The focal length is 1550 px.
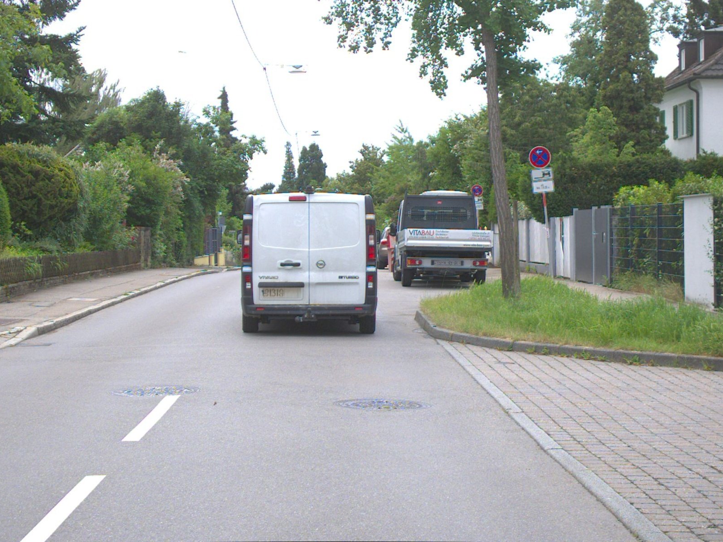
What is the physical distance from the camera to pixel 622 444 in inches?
429

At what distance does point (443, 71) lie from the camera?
76.7 feet

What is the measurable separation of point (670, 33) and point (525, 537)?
64.3 meters

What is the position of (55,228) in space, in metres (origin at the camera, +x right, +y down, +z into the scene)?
(-7.49, -1.02, 37.80)

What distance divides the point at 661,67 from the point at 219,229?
91.4 feet

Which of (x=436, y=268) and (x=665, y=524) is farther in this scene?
(x=436, y=268)

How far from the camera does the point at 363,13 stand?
22607 mm

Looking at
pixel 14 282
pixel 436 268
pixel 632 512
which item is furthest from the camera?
pixel 436 268

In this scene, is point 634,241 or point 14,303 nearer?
point 14,303

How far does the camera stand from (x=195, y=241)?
63739 mm

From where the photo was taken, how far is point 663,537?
298 inches

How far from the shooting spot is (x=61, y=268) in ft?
111

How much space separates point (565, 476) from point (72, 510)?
311 centimetres

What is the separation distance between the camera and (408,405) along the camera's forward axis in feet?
42.6

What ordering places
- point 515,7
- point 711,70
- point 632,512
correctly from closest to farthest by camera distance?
point 632,512
point 515,7
point 711,70

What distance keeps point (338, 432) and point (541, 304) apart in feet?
29.1

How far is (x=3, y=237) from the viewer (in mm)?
31002

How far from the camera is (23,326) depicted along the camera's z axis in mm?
21331

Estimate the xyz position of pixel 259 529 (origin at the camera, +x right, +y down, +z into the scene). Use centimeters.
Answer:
(-51, 127, 765)

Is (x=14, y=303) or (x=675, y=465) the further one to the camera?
(x=14, y=303)

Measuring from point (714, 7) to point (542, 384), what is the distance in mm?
57668

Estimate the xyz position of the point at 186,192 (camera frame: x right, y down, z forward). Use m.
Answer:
(-6.50, -2.91, 57.42)

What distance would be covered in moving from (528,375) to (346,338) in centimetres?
505
